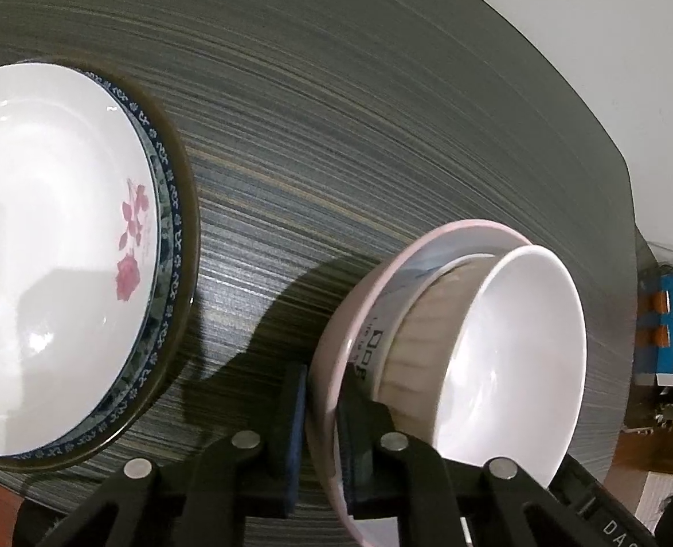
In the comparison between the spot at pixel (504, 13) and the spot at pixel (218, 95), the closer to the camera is the spot at pixel (218, 95).
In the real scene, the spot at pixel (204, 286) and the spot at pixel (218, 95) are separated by 10.4 cm, point to point.
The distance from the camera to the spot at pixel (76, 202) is 12.1 cm.
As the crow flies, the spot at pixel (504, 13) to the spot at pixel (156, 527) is 54.6 cm.
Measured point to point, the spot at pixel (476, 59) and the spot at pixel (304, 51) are 18.5 cm apart.
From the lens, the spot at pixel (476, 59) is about 27.8 cm away.
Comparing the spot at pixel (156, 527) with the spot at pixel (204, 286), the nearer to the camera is the spot at pixel (156, 527).
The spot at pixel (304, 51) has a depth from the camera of 19.6 cm.
